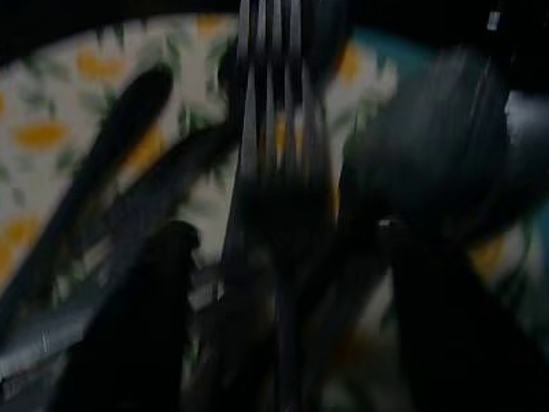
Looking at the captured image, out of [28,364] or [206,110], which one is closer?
[28,364]

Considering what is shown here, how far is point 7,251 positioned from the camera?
0.536 ft

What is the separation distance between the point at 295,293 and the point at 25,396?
0.216ft

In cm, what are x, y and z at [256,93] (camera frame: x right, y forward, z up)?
(-0.5, 16.1, 3.3)

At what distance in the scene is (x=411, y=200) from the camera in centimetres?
12.9

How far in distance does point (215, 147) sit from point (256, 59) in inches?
1.22

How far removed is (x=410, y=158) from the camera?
13.7 cm

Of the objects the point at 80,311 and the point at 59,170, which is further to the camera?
the point at 59,170

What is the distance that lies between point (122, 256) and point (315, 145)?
6.1 centimetres

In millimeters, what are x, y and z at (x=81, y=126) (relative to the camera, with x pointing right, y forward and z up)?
(-68, 192, 28)

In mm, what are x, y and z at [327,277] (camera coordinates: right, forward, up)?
(12, 128, -16)

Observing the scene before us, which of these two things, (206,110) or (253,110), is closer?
(253,110)

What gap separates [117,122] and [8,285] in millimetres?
65

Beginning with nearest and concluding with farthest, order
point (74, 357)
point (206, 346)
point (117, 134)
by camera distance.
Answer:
point (74, 357) < point (206, 346) < point (117, 134)

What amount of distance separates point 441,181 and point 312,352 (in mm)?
48

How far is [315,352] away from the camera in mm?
123

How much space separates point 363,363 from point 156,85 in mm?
121

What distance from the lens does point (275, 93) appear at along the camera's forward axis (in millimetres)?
160

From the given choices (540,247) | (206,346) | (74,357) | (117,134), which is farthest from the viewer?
(117,134)

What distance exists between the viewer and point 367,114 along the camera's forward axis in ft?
0.598

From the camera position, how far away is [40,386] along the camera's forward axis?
0.128m

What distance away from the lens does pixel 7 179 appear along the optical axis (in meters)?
0.179

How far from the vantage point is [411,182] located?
12.9cm
